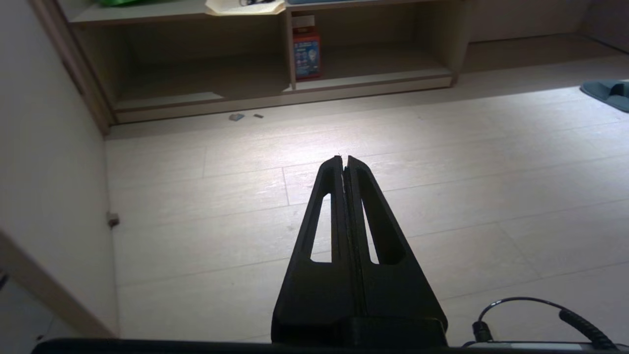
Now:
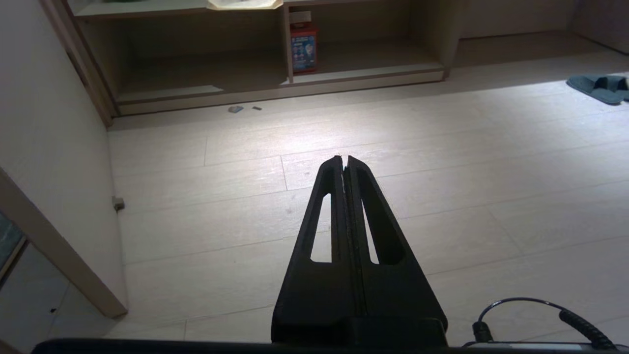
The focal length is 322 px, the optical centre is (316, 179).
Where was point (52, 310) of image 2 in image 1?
[39, 338]
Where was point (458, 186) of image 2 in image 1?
[468, 201]
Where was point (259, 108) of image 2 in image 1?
[261, 116]
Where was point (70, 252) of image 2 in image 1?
[53, 283]
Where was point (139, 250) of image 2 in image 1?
[133, 270]
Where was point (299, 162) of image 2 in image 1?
[302, 174]
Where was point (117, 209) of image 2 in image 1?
[111, 226]
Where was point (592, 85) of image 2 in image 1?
[608, 92]
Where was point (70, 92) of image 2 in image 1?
[63, 103]
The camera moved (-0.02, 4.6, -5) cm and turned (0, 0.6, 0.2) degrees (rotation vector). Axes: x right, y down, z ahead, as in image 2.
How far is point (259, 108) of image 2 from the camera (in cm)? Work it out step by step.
Match in image 1: (261, 116)
Lens distortion: small
Corrected for the turn = (261, 116) rotated by (0, -0.6, -0.2) degrees = (257, 116)
Disparity in y = 116 - 108 = 8 px, too small to triangulate
Depth ≈ 149.1 cm
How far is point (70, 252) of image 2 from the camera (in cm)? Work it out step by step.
Match in image 1: (53, 283)
Lens distortion: small
Corrected for the turn = (53, 283) rotated by (0, -0.6, -0.2) degrees = (48, 285)
Disparity in y = 285 - 252 = 33 px
Pixels from centre = 285 - 179 = 106 px
Depth = (focal length · move down - pixels from centre · move ahead) / disparity = (322 · 4.6 - 106 · (-5)) / 33 = (1481.2 - (-530)) / 33 = 2011.2 / 33 = 60.9 cm
